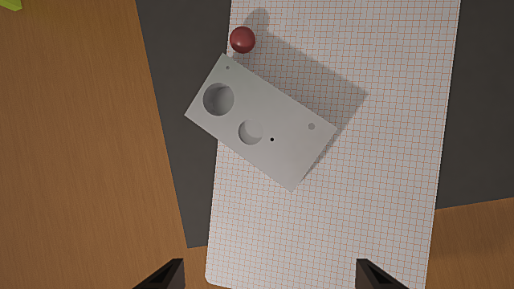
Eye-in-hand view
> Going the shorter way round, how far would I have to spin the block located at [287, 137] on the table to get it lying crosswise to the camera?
34°
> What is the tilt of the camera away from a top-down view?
13°
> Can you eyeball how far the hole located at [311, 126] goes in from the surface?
0.7 cm
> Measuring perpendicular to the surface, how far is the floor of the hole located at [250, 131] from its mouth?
1.0 cm
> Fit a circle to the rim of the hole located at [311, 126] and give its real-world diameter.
0.9 cm
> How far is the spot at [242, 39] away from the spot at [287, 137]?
16.0 cm
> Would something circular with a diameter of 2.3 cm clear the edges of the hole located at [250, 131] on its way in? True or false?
True
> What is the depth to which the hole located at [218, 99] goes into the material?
3.9 cm
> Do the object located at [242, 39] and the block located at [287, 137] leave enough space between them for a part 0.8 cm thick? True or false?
True
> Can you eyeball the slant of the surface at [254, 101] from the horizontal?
0°
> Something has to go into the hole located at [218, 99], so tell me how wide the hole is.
4.8 cm
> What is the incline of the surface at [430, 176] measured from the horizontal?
0°
